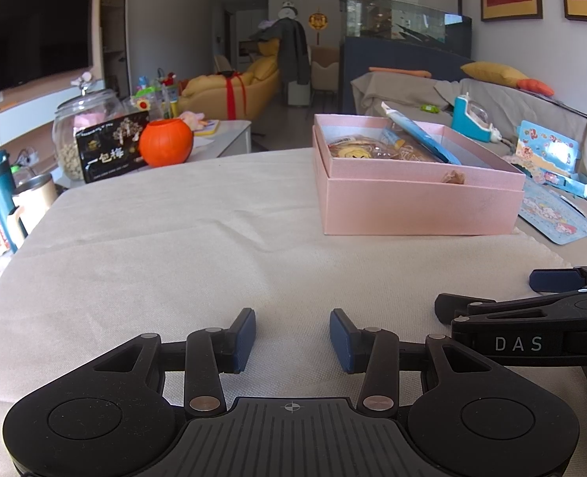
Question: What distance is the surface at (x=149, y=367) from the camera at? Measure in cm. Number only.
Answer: 7.0

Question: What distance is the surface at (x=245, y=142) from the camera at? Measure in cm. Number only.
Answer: 117.9

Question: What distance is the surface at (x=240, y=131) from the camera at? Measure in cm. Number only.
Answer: 107.7

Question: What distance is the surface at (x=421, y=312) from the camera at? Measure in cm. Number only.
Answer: 16.8

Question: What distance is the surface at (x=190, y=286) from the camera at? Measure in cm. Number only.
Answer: 19.0

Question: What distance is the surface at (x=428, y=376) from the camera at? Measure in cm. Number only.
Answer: 7.6

